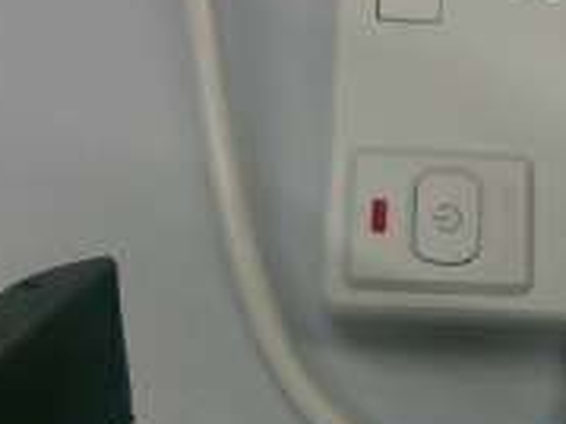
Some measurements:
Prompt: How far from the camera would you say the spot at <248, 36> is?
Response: 17.4 cm

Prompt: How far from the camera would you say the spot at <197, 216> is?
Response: 16.6 cm

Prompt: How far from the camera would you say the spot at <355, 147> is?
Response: 14.0 cm

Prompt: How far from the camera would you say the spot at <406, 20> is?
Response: 14.5 cm

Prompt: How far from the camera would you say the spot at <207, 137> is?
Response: 15.5 cm

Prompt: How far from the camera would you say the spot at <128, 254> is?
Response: 16.6 cm

